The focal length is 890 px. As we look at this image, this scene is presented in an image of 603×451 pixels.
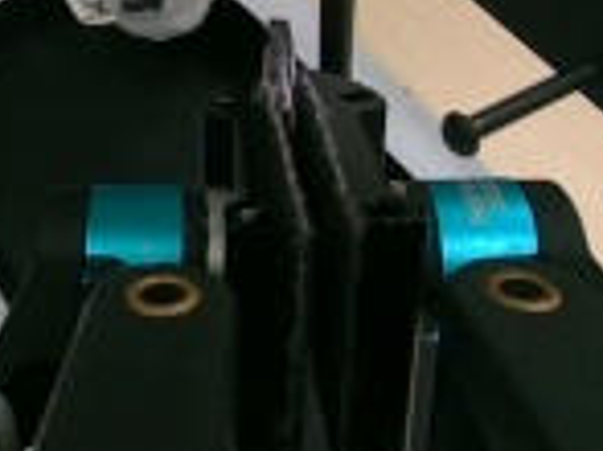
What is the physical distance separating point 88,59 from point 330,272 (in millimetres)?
352

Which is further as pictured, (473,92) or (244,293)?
(473,92)

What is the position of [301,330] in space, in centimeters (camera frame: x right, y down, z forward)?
(0.0, 0.9, 8.3)

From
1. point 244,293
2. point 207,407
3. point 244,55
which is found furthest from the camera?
point 244,55

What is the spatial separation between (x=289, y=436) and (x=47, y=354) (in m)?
0.03

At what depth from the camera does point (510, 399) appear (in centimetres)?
6.4

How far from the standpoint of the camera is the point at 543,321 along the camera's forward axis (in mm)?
71

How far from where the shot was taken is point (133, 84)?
40.6cm

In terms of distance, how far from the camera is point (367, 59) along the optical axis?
1.394ft

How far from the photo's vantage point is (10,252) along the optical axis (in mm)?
360

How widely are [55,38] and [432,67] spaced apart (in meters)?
0.18

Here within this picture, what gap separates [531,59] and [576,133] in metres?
0.05

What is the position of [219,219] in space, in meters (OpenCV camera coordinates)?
(-0.008, -0.001, 0.088)

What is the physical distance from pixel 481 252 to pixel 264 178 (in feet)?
0.07

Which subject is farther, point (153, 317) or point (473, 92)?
point (473, 92)

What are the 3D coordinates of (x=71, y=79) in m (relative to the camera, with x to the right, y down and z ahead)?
(-0.108, -0.068, 0.405)

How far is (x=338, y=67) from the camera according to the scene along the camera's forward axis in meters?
0.32

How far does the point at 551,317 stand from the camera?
0.07 m

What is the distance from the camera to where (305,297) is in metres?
0.08

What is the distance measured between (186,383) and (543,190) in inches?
1.75

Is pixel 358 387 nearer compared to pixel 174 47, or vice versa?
pixel 358 387

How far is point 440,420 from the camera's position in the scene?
8.1 cm

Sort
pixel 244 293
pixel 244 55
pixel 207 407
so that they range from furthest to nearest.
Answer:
pixel 244 55
pixel 244 293
pixel 207 407
